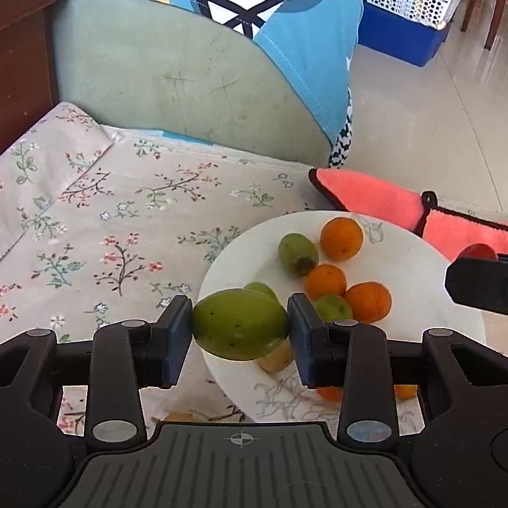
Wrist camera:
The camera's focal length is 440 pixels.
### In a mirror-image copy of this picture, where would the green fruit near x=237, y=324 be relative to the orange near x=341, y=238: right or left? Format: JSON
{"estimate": "right"}

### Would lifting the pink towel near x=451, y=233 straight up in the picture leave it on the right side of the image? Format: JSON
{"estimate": "yes"}

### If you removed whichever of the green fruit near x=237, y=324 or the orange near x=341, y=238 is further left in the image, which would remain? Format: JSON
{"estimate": "the orange"}

